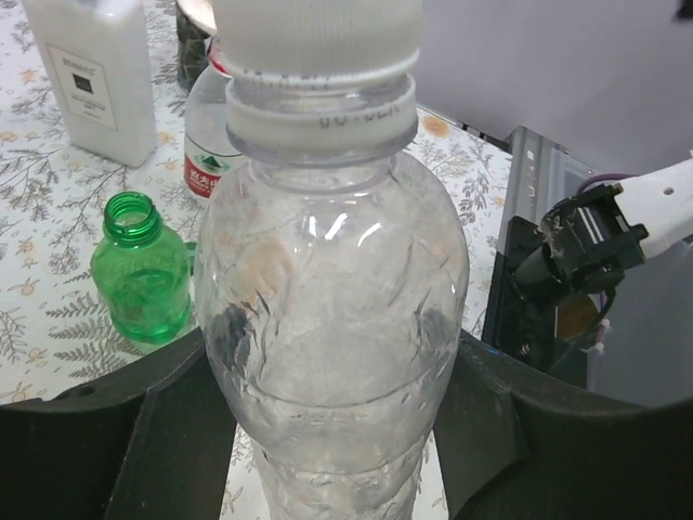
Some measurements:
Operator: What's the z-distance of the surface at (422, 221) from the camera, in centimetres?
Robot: Approximately 7.7 cm.
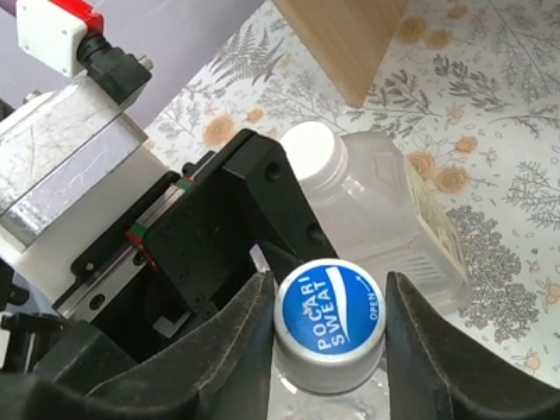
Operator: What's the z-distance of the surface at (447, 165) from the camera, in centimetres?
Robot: Approximately 51.5 cm.
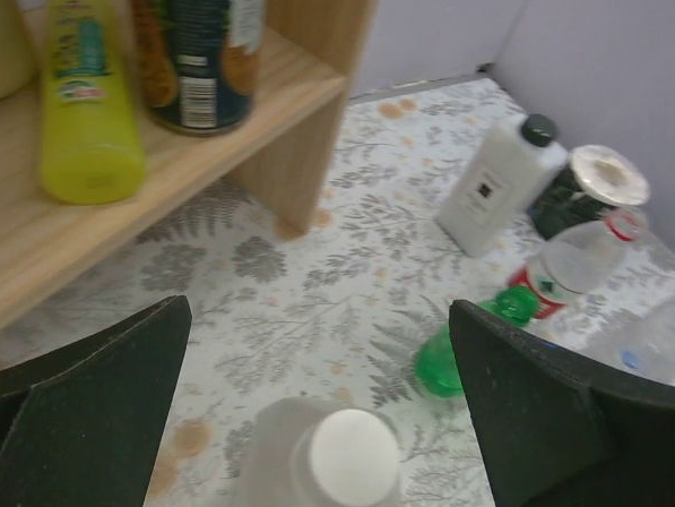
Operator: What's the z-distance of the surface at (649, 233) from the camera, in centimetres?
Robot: Approximately 67.3 cm.
